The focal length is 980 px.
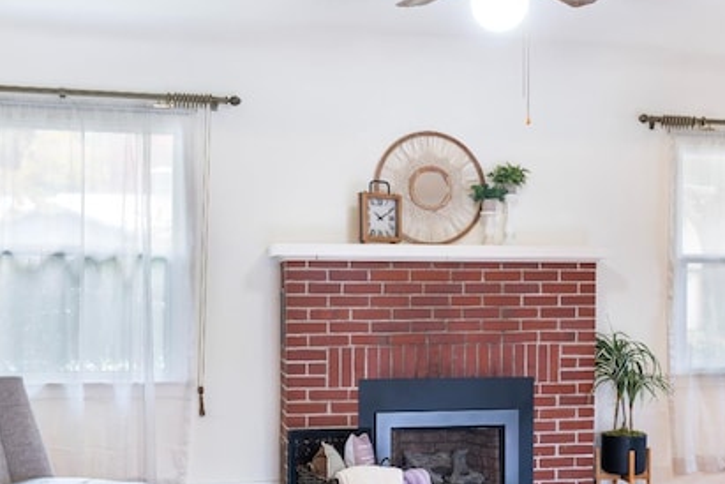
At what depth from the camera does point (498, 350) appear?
506 centimetres

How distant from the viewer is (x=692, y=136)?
18.1 ft

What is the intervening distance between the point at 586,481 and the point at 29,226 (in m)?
3.11

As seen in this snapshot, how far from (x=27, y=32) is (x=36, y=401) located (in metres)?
1.82

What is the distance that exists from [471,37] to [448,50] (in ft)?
0.49

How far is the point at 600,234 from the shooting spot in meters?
5.45

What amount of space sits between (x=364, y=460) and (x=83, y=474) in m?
1.38

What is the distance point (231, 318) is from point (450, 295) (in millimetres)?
1135

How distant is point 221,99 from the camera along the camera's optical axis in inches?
199

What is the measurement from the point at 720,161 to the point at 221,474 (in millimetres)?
3276

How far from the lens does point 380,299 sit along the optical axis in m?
4.95

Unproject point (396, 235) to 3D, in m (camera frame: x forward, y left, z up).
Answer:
(5.09, -0.18, 0.03)

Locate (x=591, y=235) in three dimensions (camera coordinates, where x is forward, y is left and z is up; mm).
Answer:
(5443, -1288, 35)

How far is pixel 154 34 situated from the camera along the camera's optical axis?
5.04 metres

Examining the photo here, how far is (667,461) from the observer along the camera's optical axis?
17.8ft

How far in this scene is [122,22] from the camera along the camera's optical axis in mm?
4869

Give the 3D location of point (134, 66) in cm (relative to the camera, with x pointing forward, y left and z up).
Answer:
(507, 115, 89)

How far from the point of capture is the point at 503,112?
212 inches
